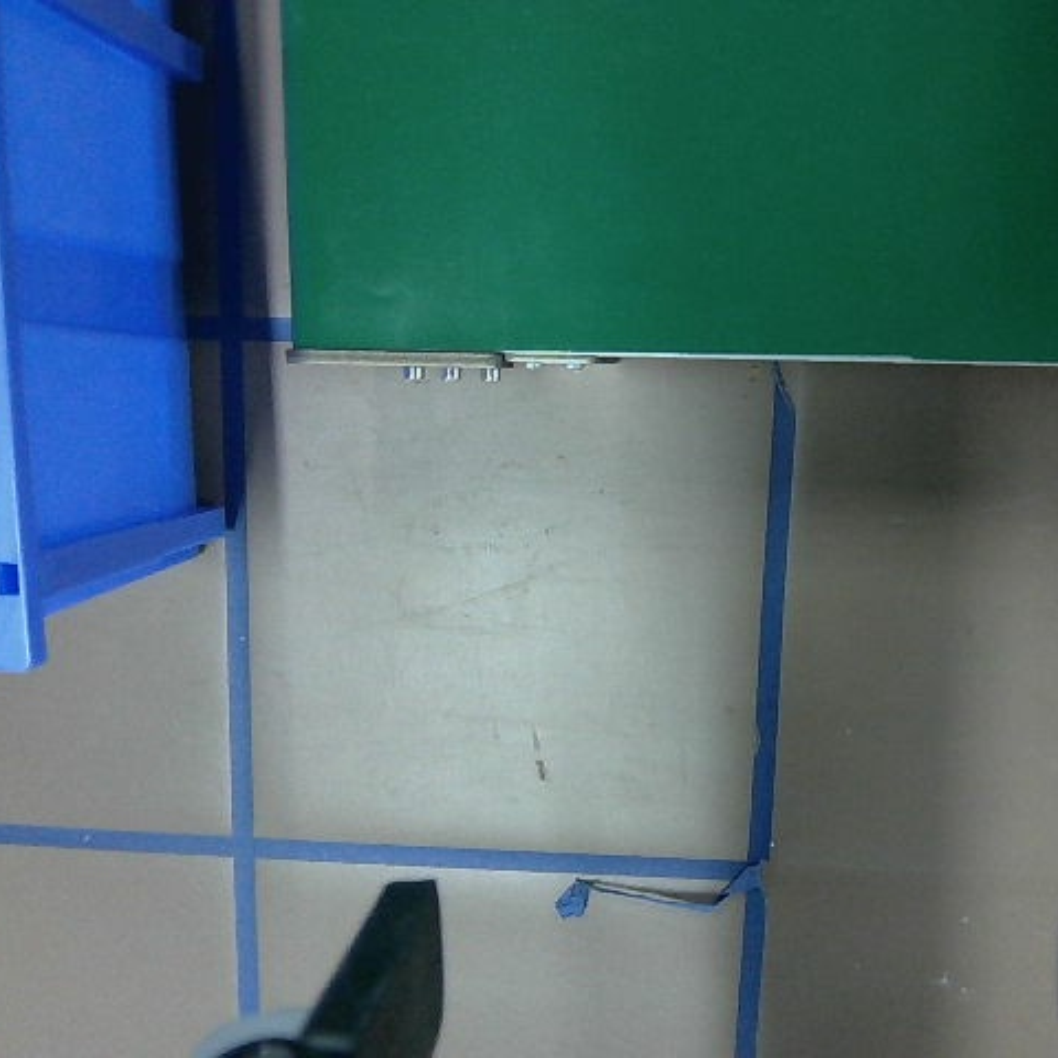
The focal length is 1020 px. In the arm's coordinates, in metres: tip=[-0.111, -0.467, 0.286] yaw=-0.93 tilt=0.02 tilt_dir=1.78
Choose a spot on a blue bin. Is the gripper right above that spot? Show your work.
Blue bin: pixel (82, 397)
Going straight down, the gripper lands at: (725, 591)
Gap right in the image ≈ -0.227 m
Gap up in the image ≈ 0.089 m
Image right, in the arm's axes = (cos(yaw), sin(yaw)) = (cos(-0.93), sin(-0.93)) = (0.598, -0.802)
Image up, in the arm's axes = (-sin(yaw), cos(yaw)) = (0.802, 0.598)
Move = gap right × image right + gap up × image up = -0.227 × (0.598, -0.802) + 0.089 × (0.802, 0.598) = (-0.064, 0.235) m
Target = tip + move = (-0.111, -0.467) + (-0.064, 0.235) = (-0.175, -0.232) m
Length of the move = √((-0.064)² + 0.235²) = 0.244 m
Lined up (within 0.02 m)? 0.244 ≥ 0.02, so no
